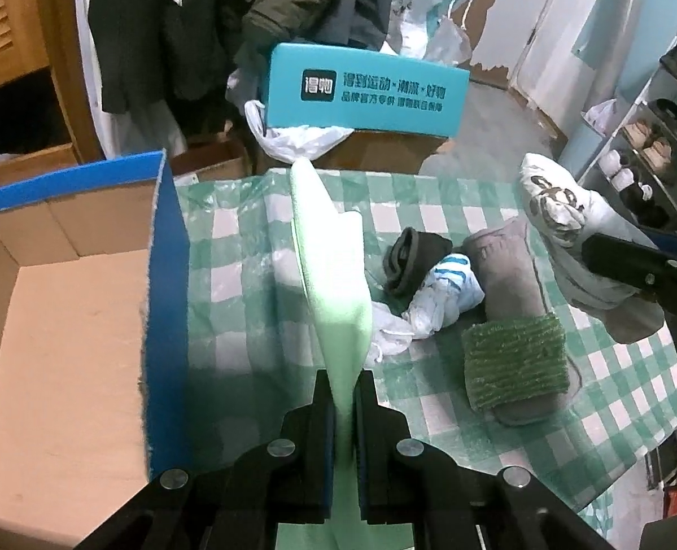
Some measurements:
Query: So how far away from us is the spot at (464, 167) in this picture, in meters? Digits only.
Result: 1.069
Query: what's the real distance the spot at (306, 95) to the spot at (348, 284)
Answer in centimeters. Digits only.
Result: 45.3
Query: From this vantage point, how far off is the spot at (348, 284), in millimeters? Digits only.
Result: 119
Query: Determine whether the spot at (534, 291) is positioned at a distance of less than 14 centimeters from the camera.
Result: no
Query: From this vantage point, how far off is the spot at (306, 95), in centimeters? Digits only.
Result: 47.4
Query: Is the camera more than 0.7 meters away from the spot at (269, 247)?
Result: no
